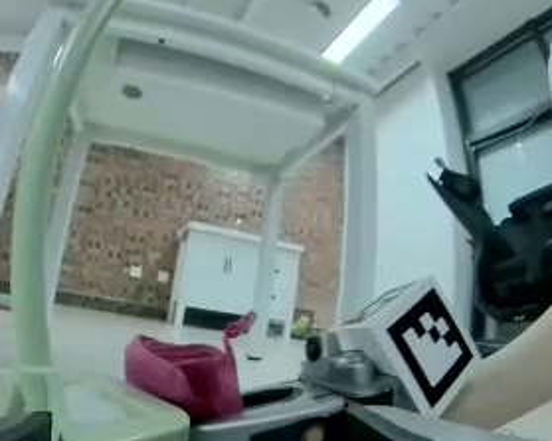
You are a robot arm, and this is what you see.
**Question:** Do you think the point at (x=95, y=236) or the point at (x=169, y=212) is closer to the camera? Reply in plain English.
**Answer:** In this photo, of the point at (x=95, y=236) and the point at (x=169, y=212), the one closer to the camera is the point at (x=95, y=236).

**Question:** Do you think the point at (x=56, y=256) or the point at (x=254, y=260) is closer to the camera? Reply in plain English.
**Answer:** In this photo, of the point at (x=56, y=256) and the point at (x=254, y=260), the one closer to the camera is the point at (x=56, y=256).

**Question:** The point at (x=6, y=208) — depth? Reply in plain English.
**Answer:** The range from the camera to the point at (x=6, y=208) is 1.92 meters.

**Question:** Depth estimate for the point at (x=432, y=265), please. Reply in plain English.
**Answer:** In camera coordinates, the point at (x=432, y=265) has a depth of 2.39 meters.

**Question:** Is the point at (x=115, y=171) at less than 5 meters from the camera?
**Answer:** Yes.

